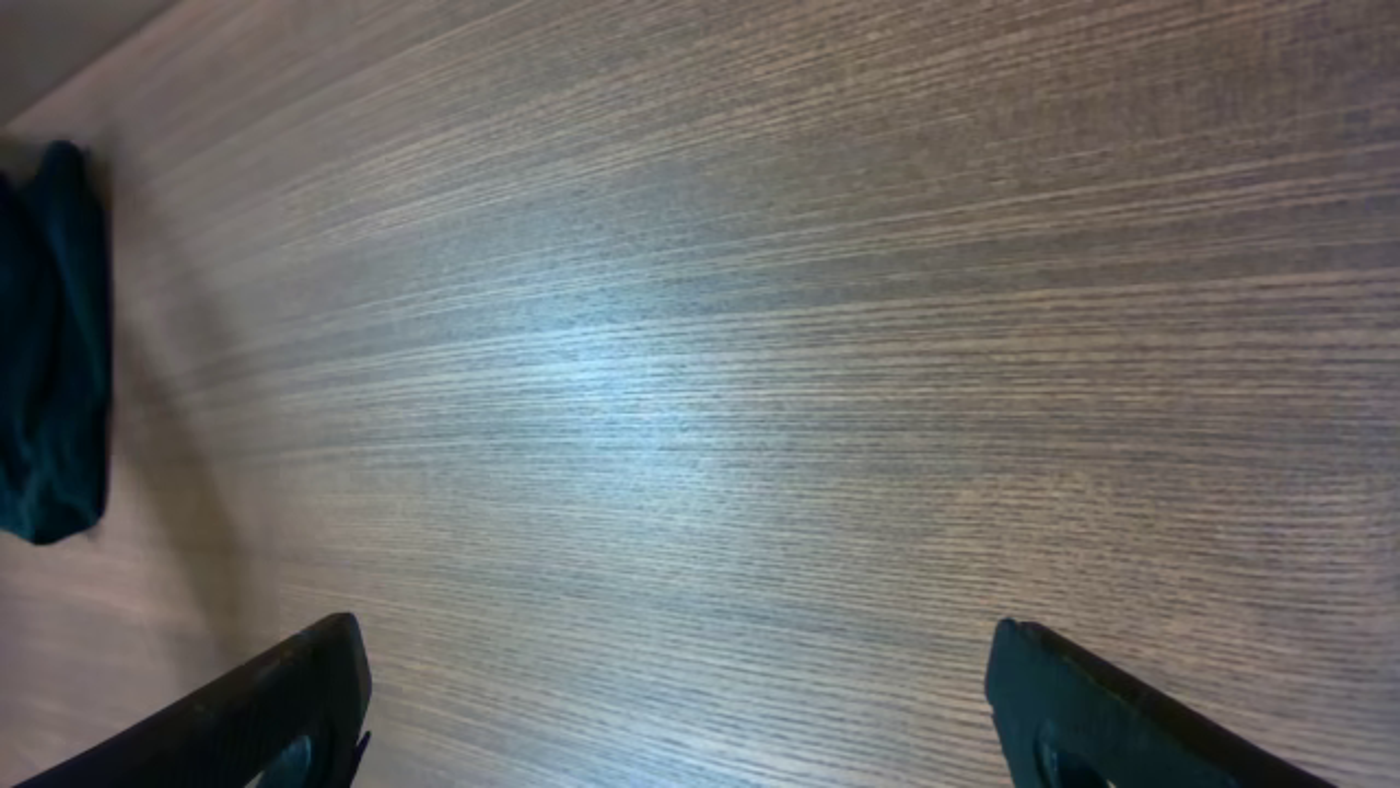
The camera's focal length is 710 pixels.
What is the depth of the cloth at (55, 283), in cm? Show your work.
True span ≈ 25.8 cm
Opposite edges: (55, 143), (55, 539)
Span in the image = 539 − 143 = 396 px
Distance from the camera = focal length × true span ÷ span in the image = 710 × 25.8 ÷ 396 = 46.3 cm
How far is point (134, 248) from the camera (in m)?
0.444
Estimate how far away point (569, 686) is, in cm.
26.3
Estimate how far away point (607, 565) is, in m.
0.255
